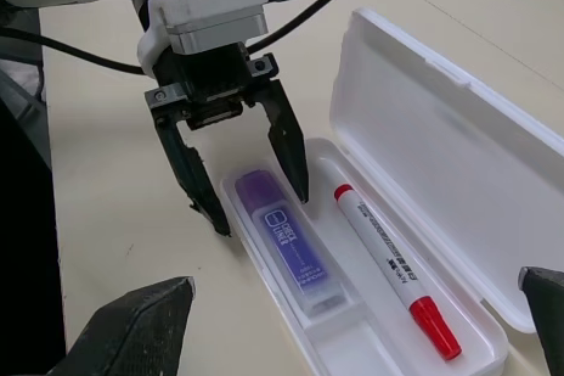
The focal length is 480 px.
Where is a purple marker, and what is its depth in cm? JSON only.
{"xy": [316, 291], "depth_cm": 25.7}
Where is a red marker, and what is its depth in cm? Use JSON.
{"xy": [379, 243], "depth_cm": 27.4}
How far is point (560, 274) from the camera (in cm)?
9.4
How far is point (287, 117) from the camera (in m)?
0.294
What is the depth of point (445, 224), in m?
0.262
